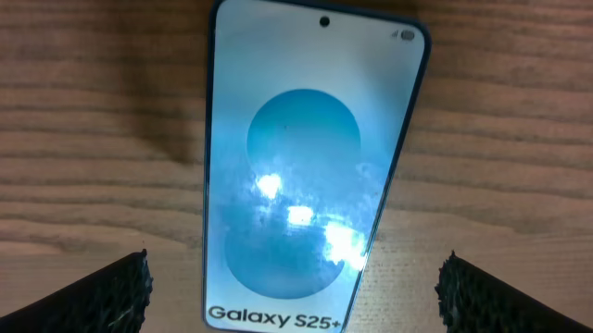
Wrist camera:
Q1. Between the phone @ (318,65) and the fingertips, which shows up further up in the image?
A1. the phone @ (318,65)

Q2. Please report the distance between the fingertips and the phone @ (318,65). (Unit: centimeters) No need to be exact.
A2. about 7 cm

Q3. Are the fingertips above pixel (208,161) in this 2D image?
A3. no

